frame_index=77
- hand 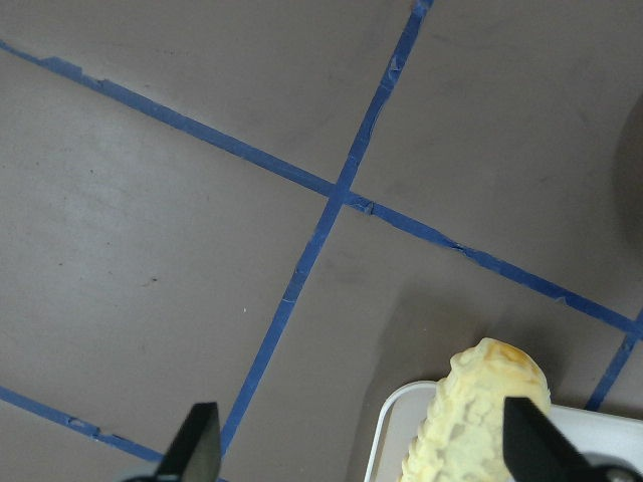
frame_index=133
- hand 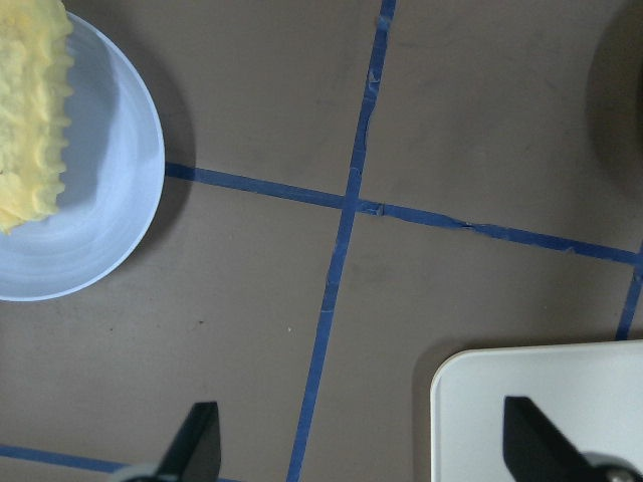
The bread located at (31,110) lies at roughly 11.0 inches from the camera.
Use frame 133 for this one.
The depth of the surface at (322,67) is 13.2 inches.
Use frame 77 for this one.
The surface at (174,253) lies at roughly 12.9 inches from the camera.
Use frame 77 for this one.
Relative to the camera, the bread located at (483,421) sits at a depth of 11.4 inches.
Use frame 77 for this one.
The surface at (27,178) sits 12.6 inches from the camera.
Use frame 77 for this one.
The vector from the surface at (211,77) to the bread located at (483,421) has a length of 11.1 inches.
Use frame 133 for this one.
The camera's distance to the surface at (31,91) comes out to 10.9 inches.
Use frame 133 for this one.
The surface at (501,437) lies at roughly 14.9 inches from the camera.
